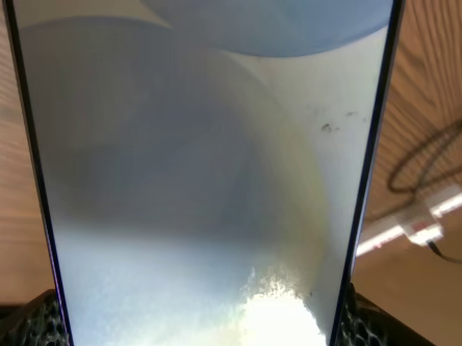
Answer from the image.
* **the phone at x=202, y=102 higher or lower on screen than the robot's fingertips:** higher
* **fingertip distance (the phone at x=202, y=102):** 5.7 cm
